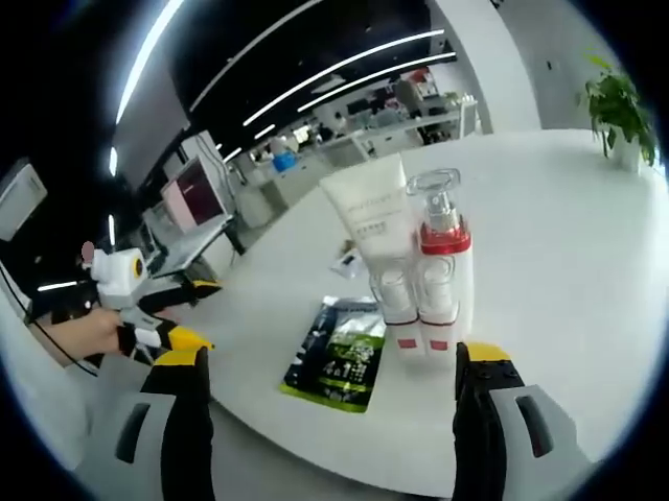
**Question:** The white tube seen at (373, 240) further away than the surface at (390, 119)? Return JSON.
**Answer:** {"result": false}

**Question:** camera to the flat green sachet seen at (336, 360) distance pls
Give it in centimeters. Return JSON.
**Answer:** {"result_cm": 24}

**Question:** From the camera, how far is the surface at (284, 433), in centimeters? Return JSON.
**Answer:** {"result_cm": 18}

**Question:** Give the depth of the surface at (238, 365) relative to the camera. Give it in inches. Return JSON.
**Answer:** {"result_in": 12}

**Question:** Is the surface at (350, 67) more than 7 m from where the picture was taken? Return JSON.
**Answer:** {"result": false}

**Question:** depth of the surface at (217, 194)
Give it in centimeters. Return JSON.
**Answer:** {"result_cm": 64}

